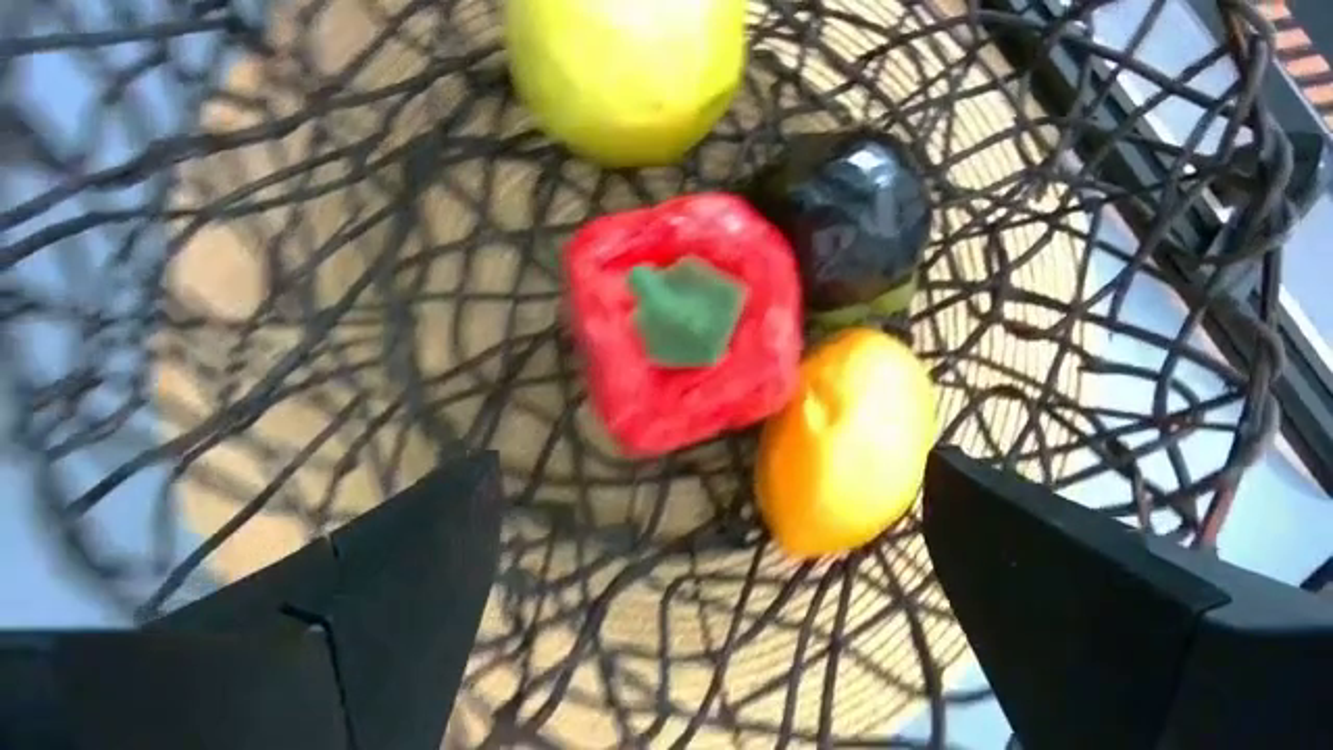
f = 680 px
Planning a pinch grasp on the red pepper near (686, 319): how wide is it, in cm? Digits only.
5.6
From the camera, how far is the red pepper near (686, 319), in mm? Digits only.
165
